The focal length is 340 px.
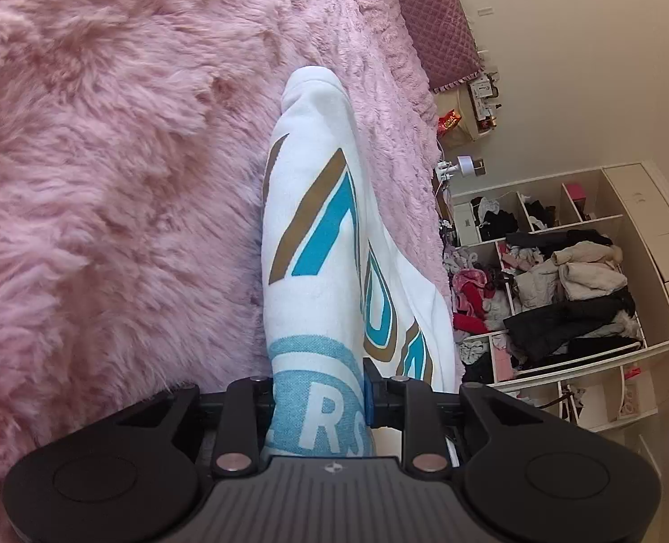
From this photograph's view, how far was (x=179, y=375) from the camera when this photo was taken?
8.7 centimetres

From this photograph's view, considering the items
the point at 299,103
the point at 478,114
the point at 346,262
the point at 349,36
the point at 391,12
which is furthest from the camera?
the point at 478,114

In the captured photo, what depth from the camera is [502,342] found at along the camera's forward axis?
2.009 metres

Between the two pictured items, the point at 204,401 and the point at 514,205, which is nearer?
the point at 204,401

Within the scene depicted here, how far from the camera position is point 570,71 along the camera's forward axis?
5.286ft

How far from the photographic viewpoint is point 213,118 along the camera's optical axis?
0.119 metres

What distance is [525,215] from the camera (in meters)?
2.509

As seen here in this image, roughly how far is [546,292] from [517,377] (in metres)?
0.676

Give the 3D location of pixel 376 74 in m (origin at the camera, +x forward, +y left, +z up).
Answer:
(0.683, -0.099, 0.464)

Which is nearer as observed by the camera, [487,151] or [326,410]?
[326,410]

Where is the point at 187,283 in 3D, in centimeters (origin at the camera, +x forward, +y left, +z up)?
(9.7, 4.6, -0.3)

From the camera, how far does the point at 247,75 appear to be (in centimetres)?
14.6

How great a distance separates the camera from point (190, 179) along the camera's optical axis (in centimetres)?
10.5

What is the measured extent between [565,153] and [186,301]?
308.8 centimetres

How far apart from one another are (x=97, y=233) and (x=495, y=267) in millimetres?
2700

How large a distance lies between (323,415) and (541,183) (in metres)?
3.163

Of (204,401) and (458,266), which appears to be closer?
(204,401)

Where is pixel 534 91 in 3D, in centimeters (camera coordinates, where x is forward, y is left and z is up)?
(184.0, -144.2, 131.8)

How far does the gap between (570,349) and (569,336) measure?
0.084 m

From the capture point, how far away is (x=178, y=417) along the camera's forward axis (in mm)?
65

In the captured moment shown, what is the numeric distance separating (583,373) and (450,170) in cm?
149.0

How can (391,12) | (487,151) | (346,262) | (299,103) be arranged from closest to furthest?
(346,262) < (299,103) < (391,12) < (487,151)

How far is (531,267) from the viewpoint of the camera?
2.209 meters
